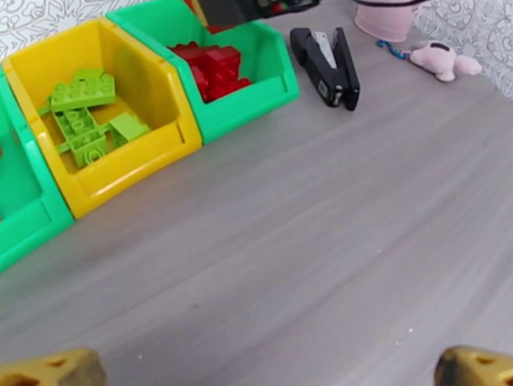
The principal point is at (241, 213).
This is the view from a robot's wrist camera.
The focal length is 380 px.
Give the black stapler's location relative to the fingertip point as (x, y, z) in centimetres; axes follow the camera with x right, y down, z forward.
(7.5, -20.0, 33.4)
